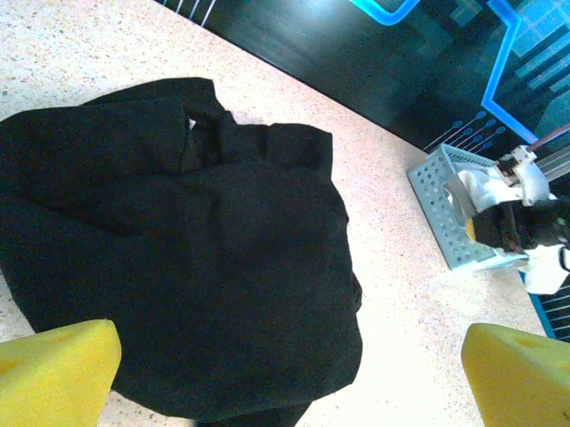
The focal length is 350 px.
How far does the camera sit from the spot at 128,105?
Roughly 244 mm from the viewpoint.
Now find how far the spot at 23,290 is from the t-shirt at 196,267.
Somewhere around 92 mm.
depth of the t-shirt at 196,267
The depth is 223 mm.
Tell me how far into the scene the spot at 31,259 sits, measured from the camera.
About 188 mm from the camera.
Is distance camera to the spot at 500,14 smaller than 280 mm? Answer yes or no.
No.
